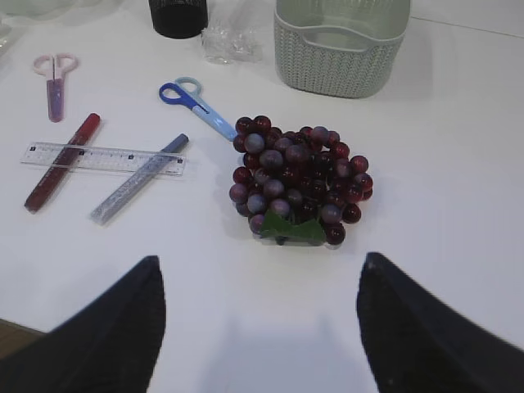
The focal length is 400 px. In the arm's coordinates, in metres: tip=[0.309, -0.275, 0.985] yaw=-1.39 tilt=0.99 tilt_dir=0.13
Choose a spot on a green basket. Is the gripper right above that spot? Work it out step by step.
Green basket: pixel (340, 41)
Spot straight below the gripper: (235, 370)
Offset right in the image: about 0.111 m
Offset up in the image: about 0.330 m
Image right, in the arm's axes = (cos(yaw), sin(yaw)) = (cos(-1.39), sin(-1.39)) = (0.180, -0.984)
Image up, in the arm's axes = (-sin(yaw), cos(yaw)) = (0.984, 0.180)
Move = offset right * image right + offset up * image up = 0.111 * (0.180, -0.984) + 0.330 * (0.984, 0.180) = (0.345, -0.050) m
Goal = tip + move = (0.309, -0.275) + (0.345, -0.050) = (0.654, -0.325) m
Length of the move = sqrt(0.345^2 + (-0.050)^2) = 0.349 m
Lined up (within 0.02 m)? 0.349 >= 0.02, so no
